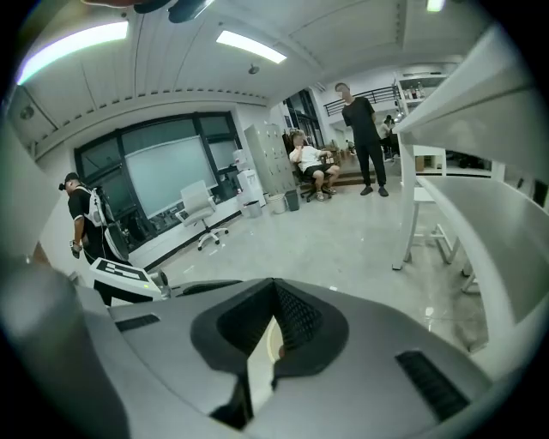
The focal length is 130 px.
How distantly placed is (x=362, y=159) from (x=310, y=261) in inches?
68.78

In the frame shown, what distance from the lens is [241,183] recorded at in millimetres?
2634

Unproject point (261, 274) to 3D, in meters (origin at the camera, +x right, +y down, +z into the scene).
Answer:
(-0.118, 0.467, 0.981)

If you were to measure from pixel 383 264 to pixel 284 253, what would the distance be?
0.79m

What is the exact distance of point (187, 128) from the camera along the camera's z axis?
2.22 metres

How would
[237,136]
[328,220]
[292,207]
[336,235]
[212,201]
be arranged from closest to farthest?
1. [336,235]
2. [328,220]
3. [212,201]
4. [292,207]
5. [237,136]

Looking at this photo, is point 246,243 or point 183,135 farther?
point 183,135

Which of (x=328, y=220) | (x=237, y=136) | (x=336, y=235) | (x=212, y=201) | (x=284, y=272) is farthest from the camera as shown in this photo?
(x=237, y=136)

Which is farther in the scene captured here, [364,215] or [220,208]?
[220,208]

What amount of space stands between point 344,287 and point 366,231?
2.115ft

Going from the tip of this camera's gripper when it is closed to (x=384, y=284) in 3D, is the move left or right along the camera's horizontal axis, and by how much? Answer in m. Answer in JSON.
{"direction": "right", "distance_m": 0.630}

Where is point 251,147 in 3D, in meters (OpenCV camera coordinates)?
(-0.587, -1.671, 2.898)

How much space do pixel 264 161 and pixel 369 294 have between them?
116.71 inches

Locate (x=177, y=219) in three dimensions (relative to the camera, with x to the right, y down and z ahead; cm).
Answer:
(-195.9, 6.7, 222.7)

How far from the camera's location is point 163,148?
190.2 centimetres

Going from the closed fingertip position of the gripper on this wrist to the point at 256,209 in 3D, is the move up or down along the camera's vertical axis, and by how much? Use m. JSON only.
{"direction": "up", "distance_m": 0.177}

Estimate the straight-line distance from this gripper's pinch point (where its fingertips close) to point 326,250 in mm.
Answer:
1020

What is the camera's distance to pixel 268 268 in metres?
1.02

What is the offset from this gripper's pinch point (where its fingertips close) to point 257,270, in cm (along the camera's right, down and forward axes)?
(-14.6, 40.0, 92.7)

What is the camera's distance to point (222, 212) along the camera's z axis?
260.9 cm

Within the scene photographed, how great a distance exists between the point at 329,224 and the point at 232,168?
8.781 feet

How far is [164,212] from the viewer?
2.03m

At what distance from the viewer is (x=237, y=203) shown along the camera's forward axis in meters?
2.85

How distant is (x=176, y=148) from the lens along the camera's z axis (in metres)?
2.09

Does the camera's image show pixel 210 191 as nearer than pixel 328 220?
No

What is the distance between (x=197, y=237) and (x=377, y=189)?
3274 millimetres

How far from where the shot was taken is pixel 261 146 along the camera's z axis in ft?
8.91
